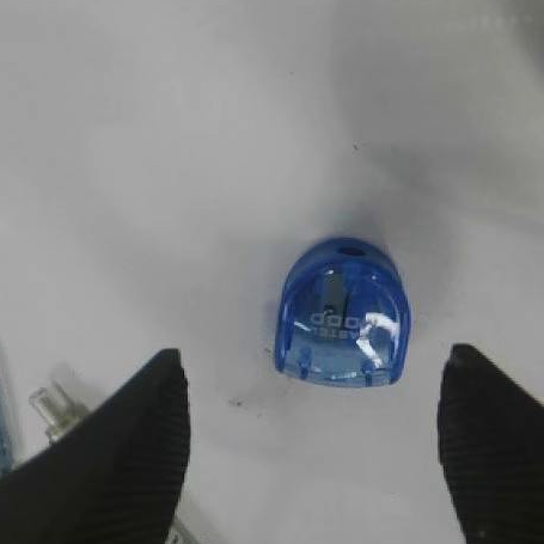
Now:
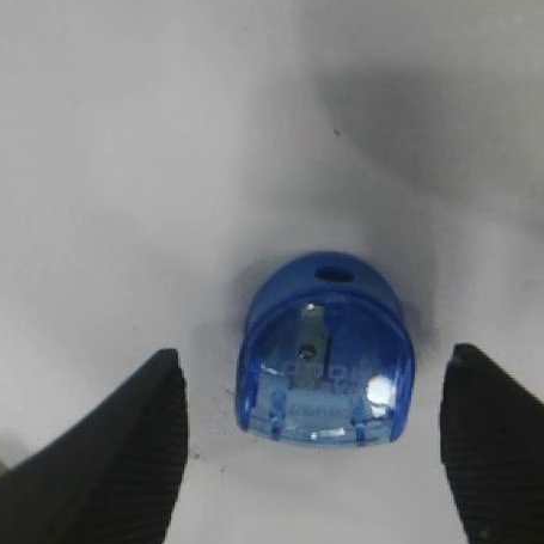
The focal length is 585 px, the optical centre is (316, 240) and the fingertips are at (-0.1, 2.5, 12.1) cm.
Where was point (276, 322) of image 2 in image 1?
[307, 283]
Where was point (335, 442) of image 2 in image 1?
[349, 382]
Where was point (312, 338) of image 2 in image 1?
[333, 296]
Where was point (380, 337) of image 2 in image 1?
[384, 297]
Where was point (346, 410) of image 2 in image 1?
[358, 355]
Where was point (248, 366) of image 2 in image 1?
[285, 318]
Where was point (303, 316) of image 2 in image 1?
[326, 279]
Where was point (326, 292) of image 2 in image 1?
[344, 261]
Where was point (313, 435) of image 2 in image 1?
[333, 377]
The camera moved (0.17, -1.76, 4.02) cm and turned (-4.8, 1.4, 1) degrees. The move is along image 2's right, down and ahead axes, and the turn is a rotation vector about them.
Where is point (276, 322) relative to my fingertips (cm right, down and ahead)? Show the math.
In image 1: (307, 283)
Lens distortion: small
Without the rotation = (307, 283) rotated by (4.8, -1.4, -1) degrees = (293, 234)
Parallax in y = 234 - 322 = -88 px
Pixels from centre = 234 - 240 = -6 px
Depth = (focal length * move down - pixels from centre * move ahead) / parallax = (585 * (-1.76) - (-6) * 4.02) / (-88) = (-1029.6 - (-24.12)) / (-88) = -1005.48 / (-88) = 11.4 cm
Right of the camera = (x - centre x) * depth / focal length = (276 - 316) * 11.4 / 585 = -0.8 cm
Down from the camera = (y - centre y) * depth / focal length = (322 - 240) * 11.4 / 585 = 1.6 cm
Offset = (right, down, depth) - fingertips = (-0.8, 1.6, 11.4) - (-0.1, 2.5, 12.1) = (-0.7, -0.9, -0.7) cm
Between the fingers? maybe
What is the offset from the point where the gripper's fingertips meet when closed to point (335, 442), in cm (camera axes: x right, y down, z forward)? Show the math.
In image 1: (349, 382)
Lens distortion: small
Without the rotation = (349, 382) rotated by (4.8, -1.4, -1) degrees = (336, 330)
Parallax in y = 330 - 442 = -112 px
Pixels from centre = 330 - 240 = 90 px
Depth = (focal length * move down - pixels from centre * move ahead) / parallax = (585 * (-1.76) - 90 * 4.02) / (-112) = (-1029.6 - 361.8) / (-112) = -1391.4 / (-112) = 12.4 cm
Right of the camera = (x - centre x) * depth / focal length = (335 - 316) * 12.4 / 585 = 0.4 cm
Down from the camera = (y - centre y) * depth / focal length = (442 - 240) * 12.4 / 585 = 4.3 cm
Offset = (right, down, depth) - fingertips = (0.4, 4.3, 12.4) - (-0.1, 2.5, 12.1) = (0.5, 1.8, 0.3) cm
Between the fingers? maybe
